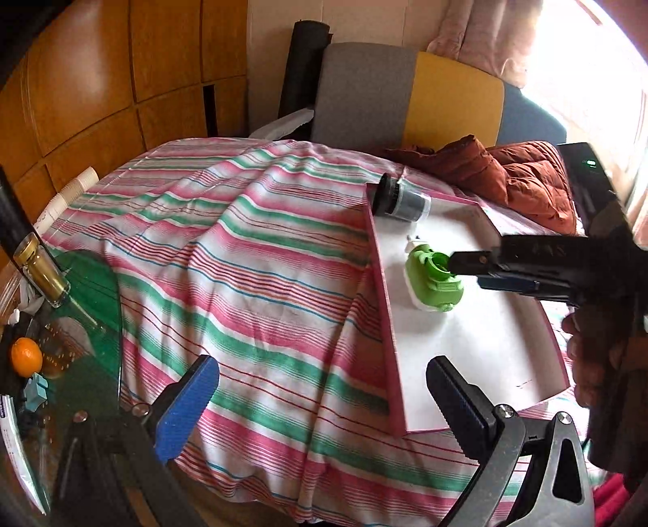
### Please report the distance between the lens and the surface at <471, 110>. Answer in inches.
Approximately 25.9 in.

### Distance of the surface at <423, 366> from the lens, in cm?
Approximately 18.4 cm.

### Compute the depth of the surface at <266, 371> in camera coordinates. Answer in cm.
Approximately 17.5 cm.

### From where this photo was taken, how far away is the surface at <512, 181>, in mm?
Approximately 389 mm.

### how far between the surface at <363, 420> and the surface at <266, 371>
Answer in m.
Approximately 0.080 m.

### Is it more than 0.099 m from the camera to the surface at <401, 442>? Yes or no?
Yes.

